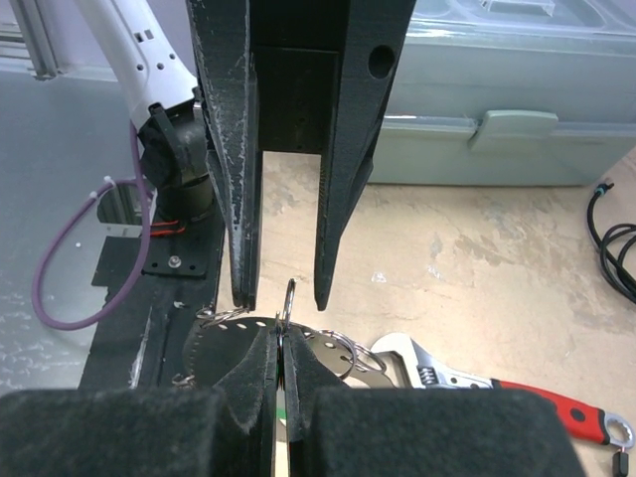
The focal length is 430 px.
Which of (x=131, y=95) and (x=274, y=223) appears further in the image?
(x=274, y=223)

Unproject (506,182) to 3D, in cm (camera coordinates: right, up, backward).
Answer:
(26.1, 7.8, -62.1)

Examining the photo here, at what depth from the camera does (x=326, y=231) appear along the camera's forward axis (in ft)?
0.46

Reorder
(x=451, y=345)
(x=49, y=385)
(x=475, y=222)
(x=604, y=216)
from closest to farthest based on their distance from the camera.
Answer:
1. (x=49, y=385)
2. (x=451, y=345)
3. (x=475, y=222)
4. (x=604, y=216)

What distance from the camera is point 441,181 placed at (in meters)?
0.60

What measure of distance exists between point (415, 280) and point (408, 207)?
11.7 cm

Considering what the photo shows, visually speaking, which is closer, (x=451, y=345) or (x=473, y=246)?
(x=451, y=345)

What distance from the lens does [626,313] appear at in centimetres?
52.6

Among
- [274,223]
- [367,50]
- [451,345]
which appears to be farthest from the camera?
[274,223]

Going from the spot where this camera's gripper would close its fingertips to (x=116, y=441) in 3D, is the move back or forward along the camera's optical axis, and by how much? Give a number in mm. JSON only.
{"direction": "back", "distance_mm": 117}

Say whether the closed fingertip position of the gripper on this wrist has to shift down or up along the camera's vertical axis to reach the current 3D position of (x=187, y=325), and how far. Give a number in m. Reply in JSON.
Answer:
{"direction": "down", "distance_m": 0.059}

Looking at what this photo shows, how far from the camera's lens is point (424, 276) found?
514 millimetres

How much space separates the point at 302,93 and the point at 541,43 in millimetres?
407

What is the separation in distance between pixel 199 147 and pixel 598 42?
0.44 metres

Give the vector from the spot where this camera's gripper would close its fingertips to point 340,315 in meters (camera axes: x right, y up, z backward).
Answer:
(0.036, -0.054, -0.315)

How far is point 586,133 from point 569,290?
19.5 centimetres

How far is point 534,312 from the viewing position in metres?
0.51

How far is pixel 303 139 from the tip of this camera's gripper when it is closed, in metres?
0.08

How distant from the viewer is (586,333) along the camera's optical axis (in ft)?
1.64

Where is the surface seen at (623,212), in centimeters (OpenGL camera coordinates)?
(43.4, 3.7, -64.3)

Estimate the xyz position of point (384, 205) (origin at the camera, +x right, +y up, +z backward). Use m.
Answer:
(0.086, 0.044, -0.578)

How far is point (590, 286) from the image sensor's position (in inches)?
21.41

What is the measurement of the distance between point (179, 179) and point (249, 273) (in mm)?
296

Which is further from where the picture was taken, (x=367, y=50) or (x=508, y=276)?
(x=508, y=276)

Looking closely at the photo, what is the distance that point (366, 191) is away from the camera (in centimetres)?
58.9

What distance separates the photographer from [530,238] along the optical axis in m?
0.58

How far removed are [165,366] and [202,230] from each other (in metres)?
0.16
